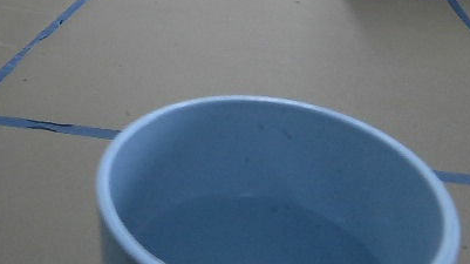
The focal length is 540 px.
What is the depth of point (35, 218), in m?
0.26
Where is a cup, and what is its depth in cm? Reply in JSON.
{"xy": [280, 241], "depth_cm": 16.5}
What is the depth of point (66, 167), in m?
0.30
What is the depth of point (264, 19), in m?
0.54
